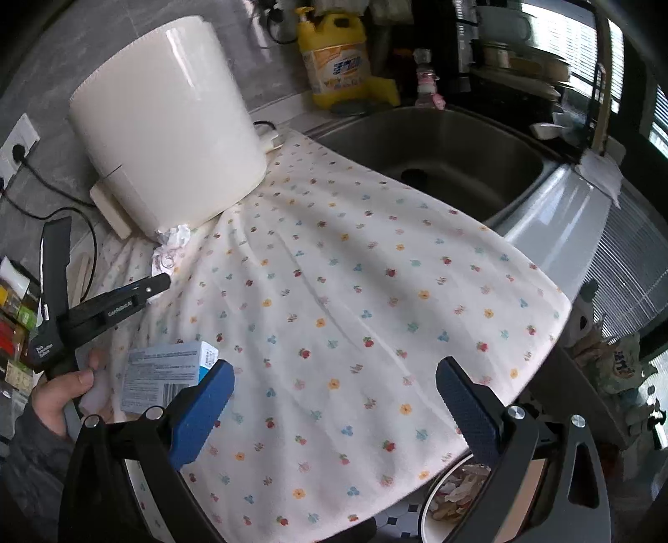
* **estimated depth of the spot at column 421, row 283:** 18.4 centimeters.
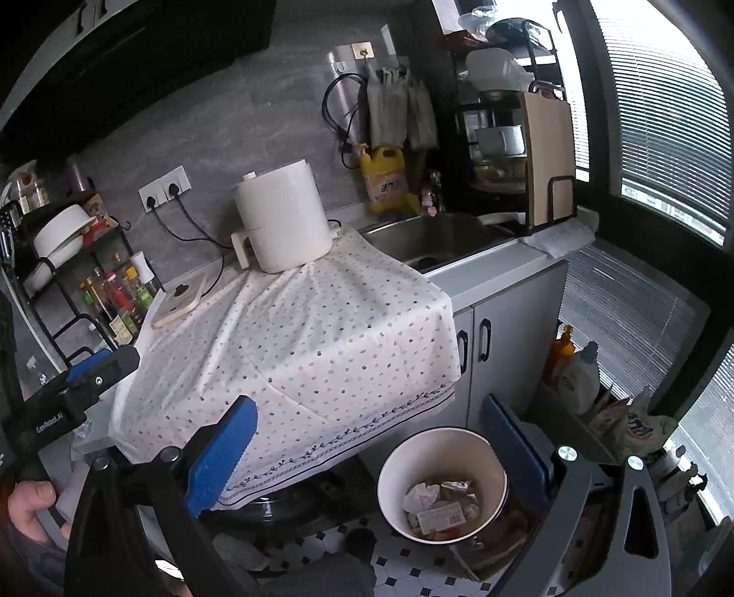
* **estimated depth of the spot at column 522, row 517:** 63.3 centimeters.
